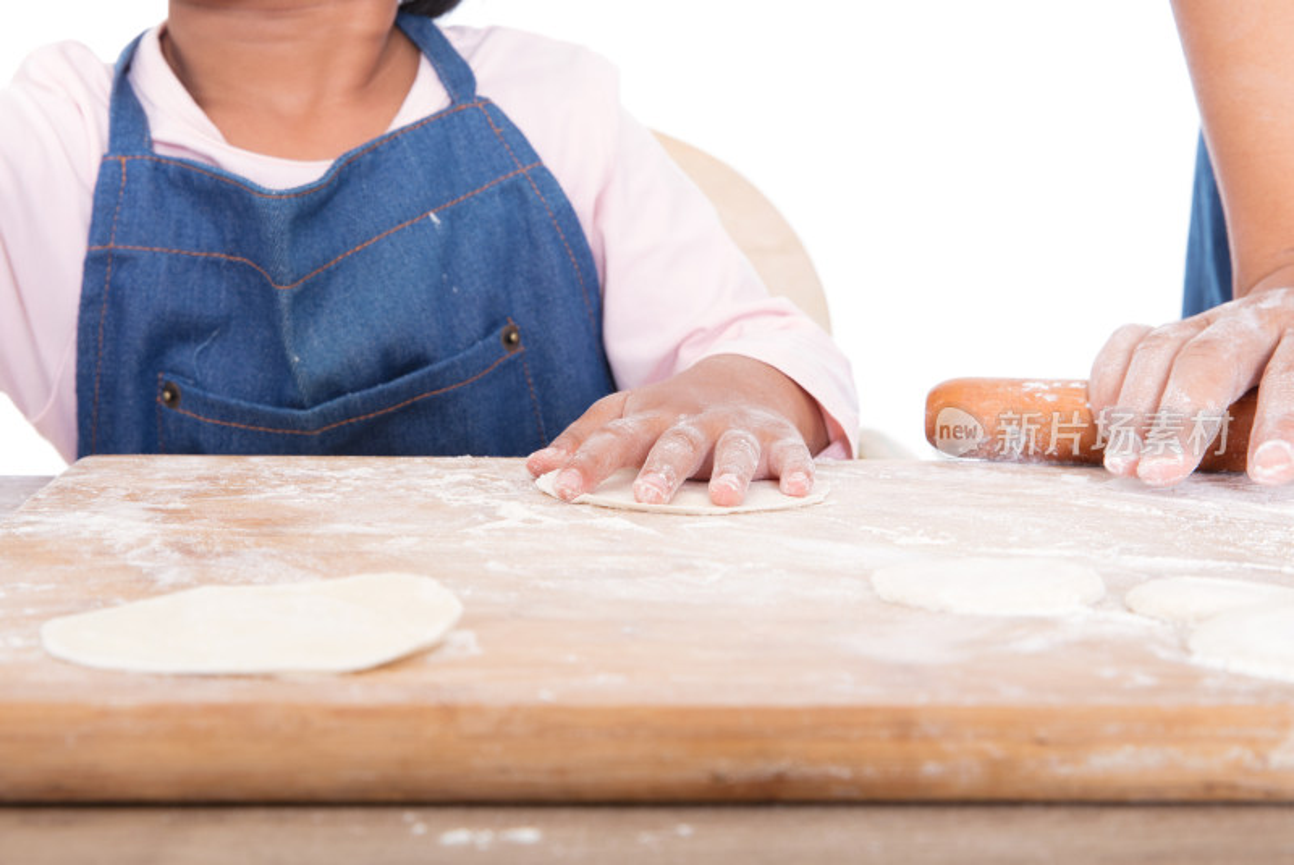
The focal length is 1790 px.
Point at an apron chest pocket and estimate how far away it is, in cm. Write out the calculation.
Pixel: (372, 413)
Opposite edges: (159, 429), (534, 400)
Size in the image = √((534 - 159)² + (429 - 400)²) = 376 px
Actual size ≈ 20.3 cm
Distance from the camera = focal length × actual size / size in the image = 1790 × 20.3 / 376 = 96.6 cm
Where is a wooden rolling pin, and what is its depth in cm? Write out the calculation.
Pixel: (1055, 424)
Opposite edges: (926, 414), (1246, 437)
Size in the image = √((1246 - 926)² + (437 - 414)²) = 321 px
Actual size ≈ 14.9 cm
Distance from the camera = focal length × actual size / size in the image = 1790 × 14.9 / 321 = 83.1 cm
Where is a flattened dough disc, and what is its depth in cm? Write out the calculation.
Pixel: (261, 626)
Opposite edges: (44, 642), (461, 613)
Size in the image = √((461 - 44)² + (642 - 613)²) = 418 px
Actual size ≈ 13.3 cm
Distance from the camera = focal length × actual size / size in the image = 1790 × 13.3 / 418 = 57.0 cm
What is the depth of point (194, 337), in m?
0.945
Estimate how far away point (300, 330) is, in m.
0.949
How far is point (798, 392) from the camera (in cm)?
91.1
